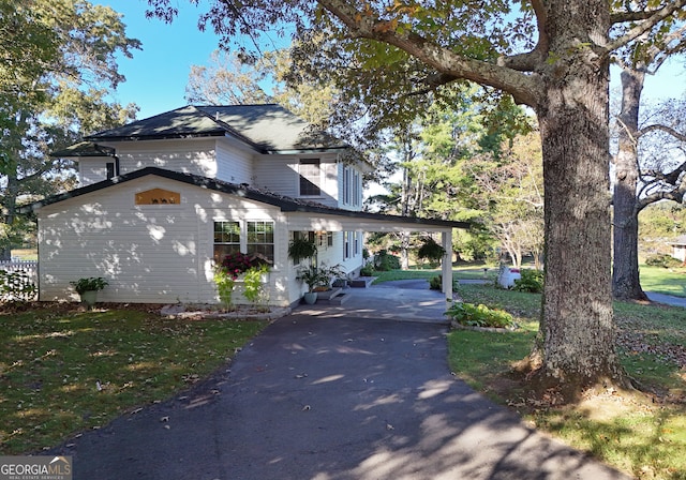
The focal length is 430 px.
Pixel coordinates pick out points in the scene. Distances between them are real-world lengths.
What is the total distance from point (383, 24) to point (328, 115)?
623cm

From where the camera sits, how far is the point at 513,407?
504cm

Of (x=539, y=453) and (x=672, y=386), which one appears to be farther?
(x=672, y=386)

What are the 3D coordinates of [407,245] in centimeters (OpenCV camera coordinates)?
(498, 45, 3319)

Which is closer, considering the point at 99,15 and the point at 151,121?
the point at 151,121

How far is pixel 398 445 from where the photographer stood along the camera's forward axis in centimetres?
417

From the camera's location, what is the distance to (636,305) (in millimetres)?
14672

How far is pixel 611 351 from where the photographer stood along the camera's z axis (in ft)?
17.0

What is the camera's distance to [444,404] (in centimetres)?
520

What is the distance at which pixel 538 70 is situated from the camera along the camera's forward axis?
18.7 feet

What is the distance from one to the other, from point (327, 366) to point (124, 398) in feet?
9.43

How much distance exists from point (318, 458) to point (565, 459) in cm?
221

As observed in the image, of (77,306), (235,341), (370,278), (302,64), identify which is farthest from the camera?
(370,278)

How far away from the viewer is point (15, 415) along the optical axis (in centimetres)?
471

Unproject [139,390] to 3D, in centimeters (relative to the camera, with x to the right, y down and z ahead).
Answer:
(-265, 197, 564)

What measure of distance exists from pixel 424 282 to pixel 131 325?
12.5 metres

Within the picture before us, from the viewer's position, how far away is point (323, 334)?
352 inches

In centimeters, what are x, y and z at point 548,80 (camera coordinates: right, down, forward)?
(260, -202, 548)

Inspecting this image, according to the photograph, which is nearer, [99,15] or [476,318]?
[476,318]

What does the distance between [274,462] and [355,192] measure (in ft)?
53.4

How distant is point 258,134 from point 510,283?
12029mm

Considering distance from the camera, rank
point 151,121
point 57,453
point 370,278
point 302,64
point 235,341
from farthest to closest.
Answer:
point 370,278, point 151,121, point 302,64, point 235,341, point 57,453

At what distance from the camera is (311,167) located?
15.7 meters
